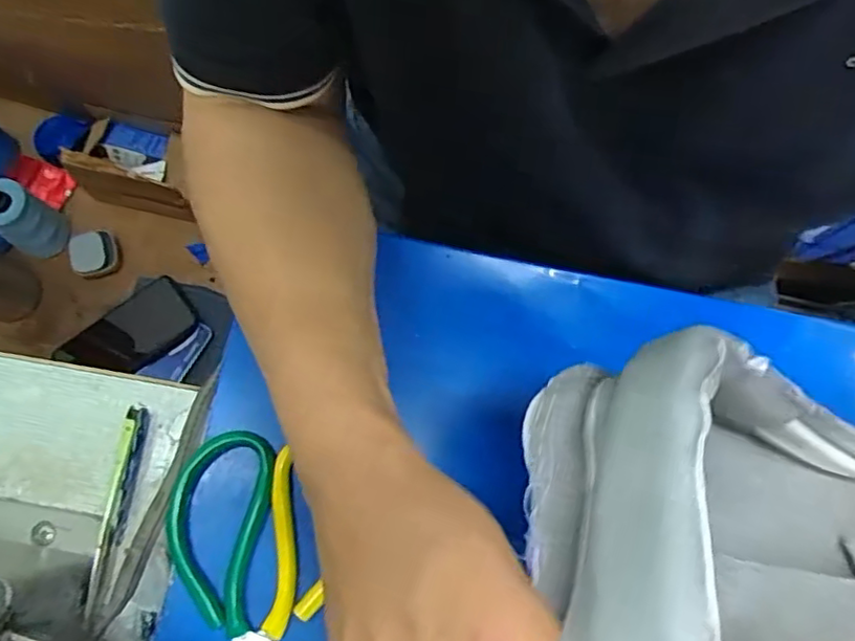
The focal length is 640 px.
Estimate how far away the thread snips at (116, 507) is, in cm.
36.7
